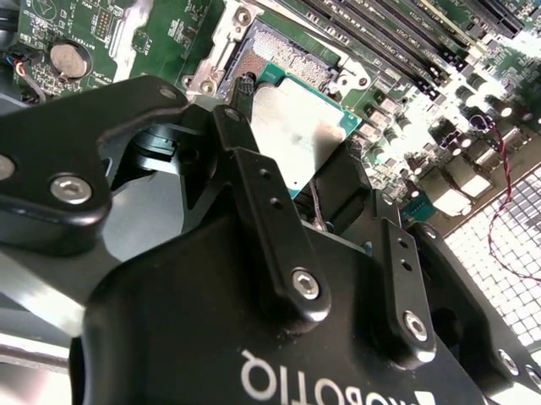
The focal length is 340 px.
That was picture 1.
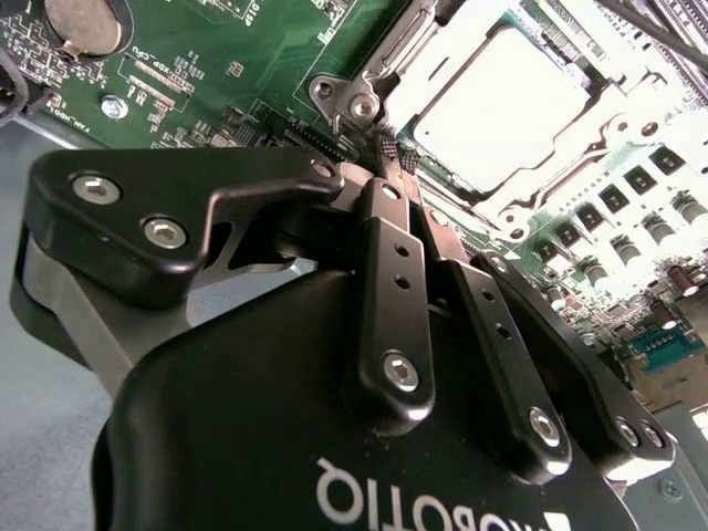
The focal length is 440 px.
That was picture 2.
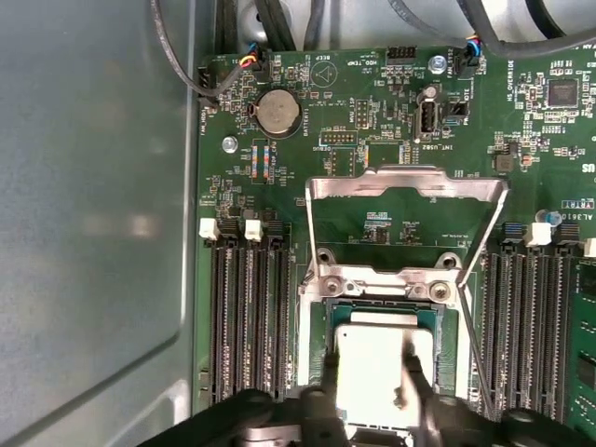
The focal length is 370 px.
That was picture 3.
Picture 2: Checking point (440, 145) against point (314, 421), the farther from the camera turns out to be point (440, 145).
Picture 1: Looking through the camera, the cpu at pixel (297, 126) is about 15.3 centimetres away.
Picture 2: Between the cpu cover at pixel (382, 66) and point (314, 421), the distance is 10.4 centimetres.
